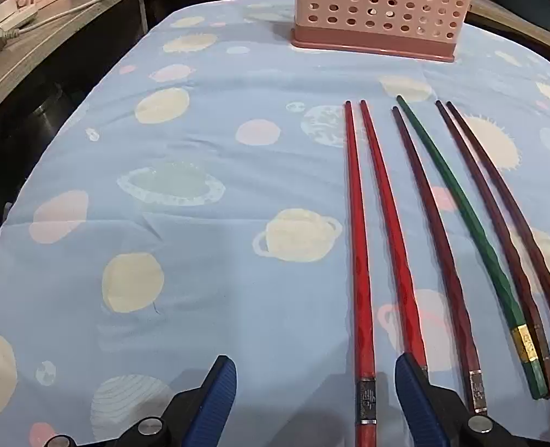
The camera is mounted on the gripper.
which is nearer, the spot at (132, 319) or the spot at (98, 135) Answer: The spot at (132, 319) is closer to the camera.
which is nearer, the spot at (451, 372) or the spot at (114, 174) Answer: The spot at (451, 372) is closer to the camera.
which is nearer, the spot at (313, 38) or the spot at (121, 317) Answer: The spot at (121, 317) is closer to the camera.
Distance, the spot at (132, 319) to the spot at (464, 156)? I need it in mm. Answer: Best guess: 233 millimeters.
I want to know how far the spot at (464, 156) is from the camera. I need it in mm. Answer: 210 millimeters from the camera.
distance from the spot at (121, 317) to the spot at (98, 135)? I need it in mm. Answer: Looks like 159 millimeters.
